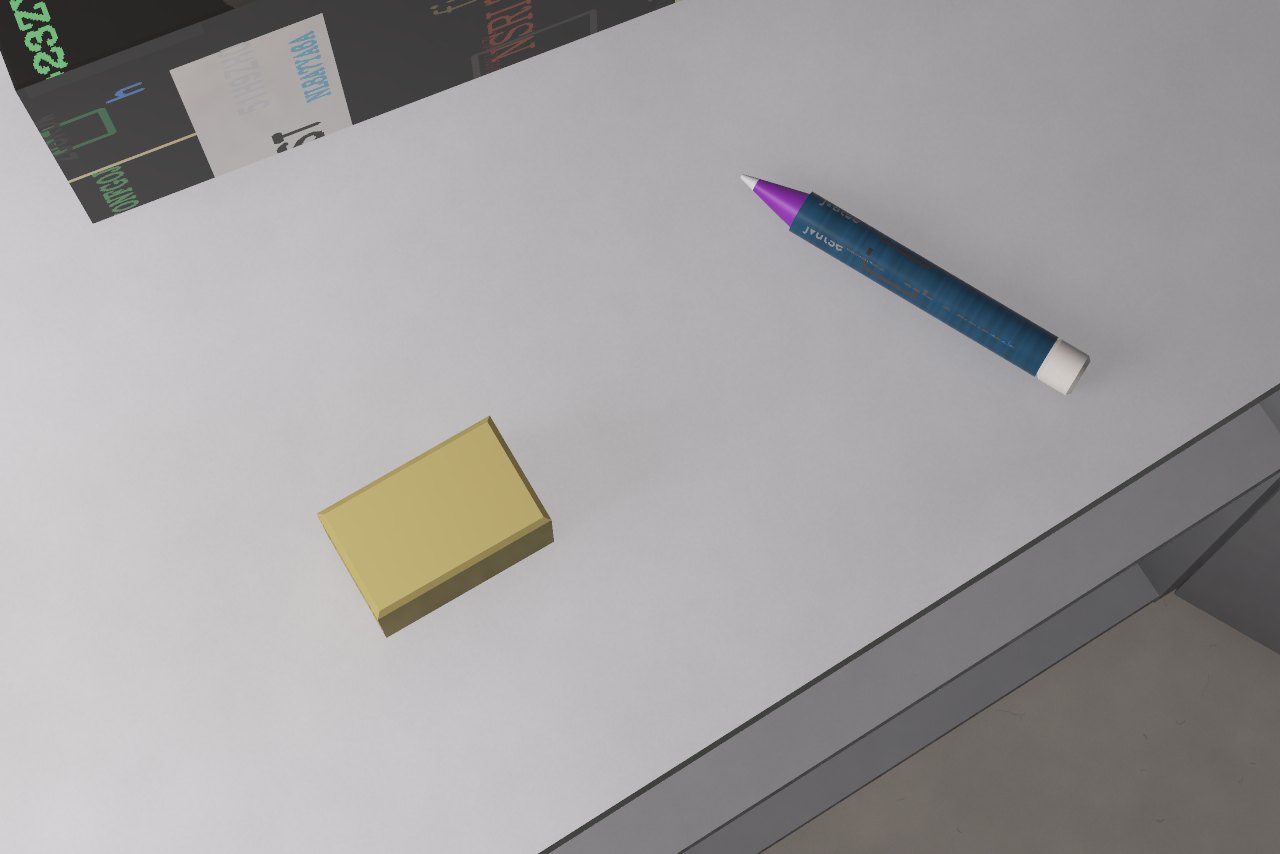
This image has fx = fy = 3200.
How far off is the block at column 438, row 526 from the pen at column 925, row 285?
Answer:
Measured in 3D, the distance from the pen at column 925, row 285 to the block at column 438, row 526 is 13 cm.
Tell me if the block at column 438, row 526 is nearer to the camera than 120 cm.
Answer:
Yes.
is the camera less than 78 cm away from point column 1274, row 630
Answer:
No.
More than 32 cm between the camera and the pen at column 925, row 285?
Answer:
Yes.
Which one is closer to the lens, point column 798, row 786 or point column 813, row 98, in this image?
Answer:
In the depth comparison of point column 798, row 786 and point column 813, row 98, the closer one is point column 813, row 98.
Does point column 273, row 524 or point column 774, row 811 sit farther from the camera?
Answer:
In this photo, of point column 273, row 524 and point column 774, row 811, the more distant one is point column 774, row 811.
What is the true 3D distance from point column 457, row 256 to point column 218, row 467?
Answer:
Measured in 3D, the distance from point column 457, row 256 to point column 218, row 467 is 8 cm.
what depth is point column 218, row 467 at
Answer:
Seen from the camera, point column 218, row 467 lies at a depth of 75 cm.
